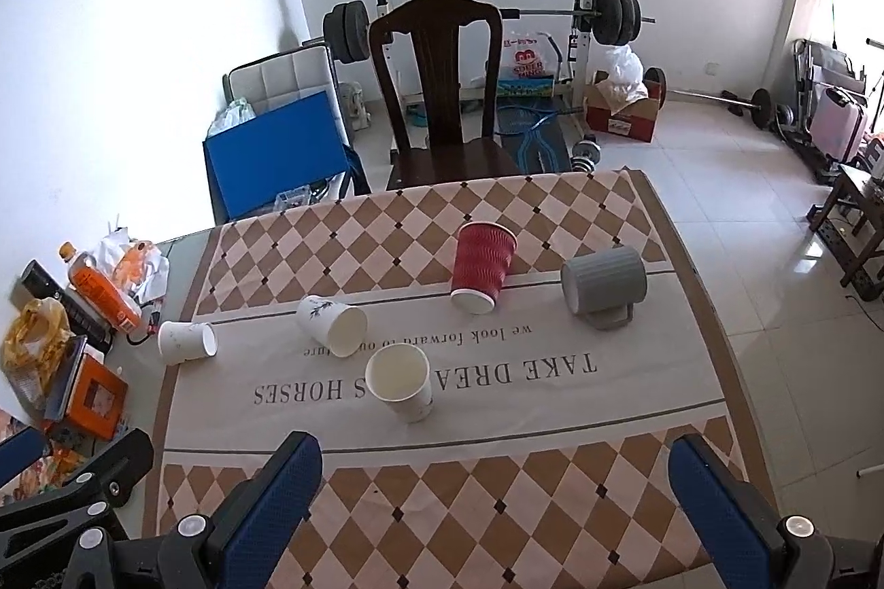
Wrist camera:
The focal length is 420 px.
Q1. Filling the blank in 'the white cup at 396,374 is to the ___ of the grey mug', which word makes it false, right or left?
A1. Right

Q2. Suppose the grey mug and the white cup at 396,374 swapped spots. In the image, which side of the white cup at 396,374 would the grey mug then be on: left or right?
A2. Left

